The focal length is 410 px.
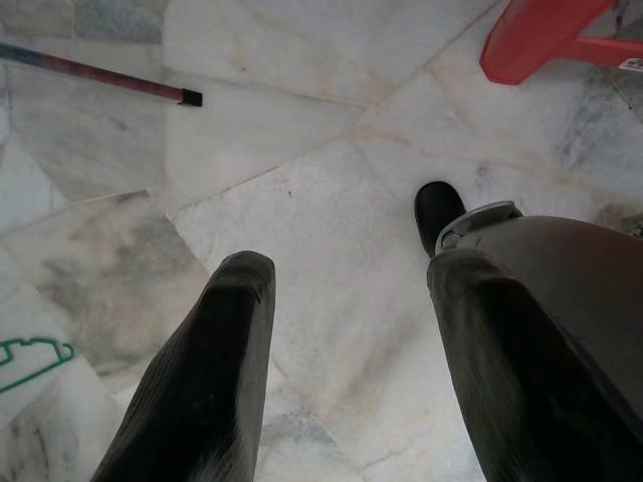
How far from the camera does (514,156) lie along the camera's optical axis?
585mm

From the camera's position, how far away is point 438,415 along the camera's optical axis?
25.23 inches

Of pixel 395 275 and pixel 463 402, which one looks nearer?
pixel 463 402

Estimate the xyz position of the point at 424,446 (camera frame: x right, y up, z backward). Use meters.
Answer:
(0.158, -0.329, -0.651)

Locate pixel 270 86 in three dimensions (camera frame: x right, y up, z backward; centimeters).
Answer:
(-8.4, 23.6, -62.6)

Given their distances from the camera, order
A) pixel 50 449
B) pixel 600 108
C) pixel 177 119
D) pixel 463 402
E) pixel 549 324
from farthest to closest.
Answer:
1. pixel 50 449
2. pixel 177 119
3. pixel 600 108
4. pixel 463 402
5. pixel 549 324

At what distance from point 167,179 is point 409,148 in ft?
1.286

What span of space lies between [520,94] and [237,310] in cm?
62.2

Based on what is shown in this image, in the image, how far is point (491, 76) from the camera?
56.9cm

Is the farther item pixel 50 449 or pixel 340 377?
pixel 50 449

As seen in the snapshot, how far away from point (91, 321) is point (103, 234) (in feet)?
0.535

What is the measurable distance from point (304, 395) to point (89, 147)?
554mm

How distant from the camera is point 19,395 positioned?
0.789 m

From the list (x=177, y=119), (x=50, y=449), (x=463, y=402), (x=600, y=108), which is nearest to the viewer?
(x=463, y=402)

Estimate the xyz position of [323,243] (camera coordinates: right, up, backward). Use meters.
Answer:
(-0.004, -0.004, -0.643)

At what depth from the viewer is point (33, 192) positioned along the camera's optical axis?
725mm

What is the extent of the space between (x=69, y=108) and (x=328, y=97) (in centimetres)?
44.5

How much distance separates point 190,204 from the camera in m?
0.670

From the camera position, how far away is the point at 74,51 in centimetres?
67.6

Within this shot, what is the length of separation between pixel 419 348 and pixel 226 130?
45.7cm

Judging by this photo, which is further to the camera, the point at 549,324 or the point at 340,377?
the point at 340,377

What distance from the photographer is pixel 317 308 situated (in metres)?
0.656

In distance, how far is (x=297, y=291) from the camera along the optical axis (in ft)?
2.159
